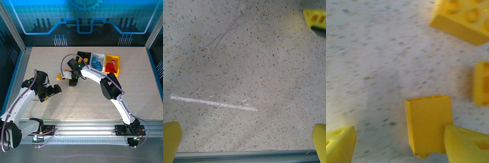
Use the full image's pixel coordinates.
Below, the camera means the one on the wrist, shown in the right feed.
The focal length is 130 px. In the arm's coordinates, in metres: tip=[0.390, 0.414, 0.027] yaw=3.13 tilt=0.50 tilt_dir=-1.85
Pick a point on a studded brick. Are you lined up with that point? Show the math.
Studded brick: at (468, 18)
Going straight down, the gripper lands at: (396, 126)
Offset right in the picture ≈ 0.048 m
Offset up in the picture ≈ 0.079 m
Picture right, in the arm's axes = (cos(yaw), sin(yaw)) = (cos(3.13), sin(3.13)) = (-1.000, 0.012)
Picture up, in the arm's axes = (-sin(yaw), cos(yaw)) = (-0.012, -1.000)
Move = offset right × picture right + offset up × picture up = 0.048 × (-1.000, 0.012) + 0.079 × (-0.012, -1.000) = (-0.049, -0.078) m
Goal = tip + move = (0.390, 0.414) + (-0.049, -0.078) = (0.341, 0.336) m
Distance to move = √((-0.049)² + (-0.078)²) = 0.092 m
Lined up (within 0.02 m)? 0.092 ≥ 0.02, so no
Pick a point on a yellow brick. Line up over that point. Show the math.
Yellow brick: at (428, 124)
Going straight down, the gripper lands at: (396, 126)
Offset right in the picture ≈ 0.020 m
Offset up in the picture ≈ 0.006 m
Picture right, in the arm's axes = (cos(yaw), sin(yaw)) = (cos(3.13), sin(3.13)) = (-1.000, 0.012)
Picture up, in the arm's axes = (-sin(yaw), cos(yaw)) = (-0.012, -1.000)
Move = offset right × picture right + offset up × picture up = 0.020 × (-1.000, 0.012) + 0.006 × (-0.012, -1.000) = (-0.020, -0.006) m
Goal = tip + move = (0.390, 0.414) + (-0.020, -0.006) = (0.370, 0.408) m
Distance to move = √((-0.020)² + (-0.006)²) = 0.021 m
Lined up before moving (within 0.02 m)? 0.021 ≥ 0.02, so no
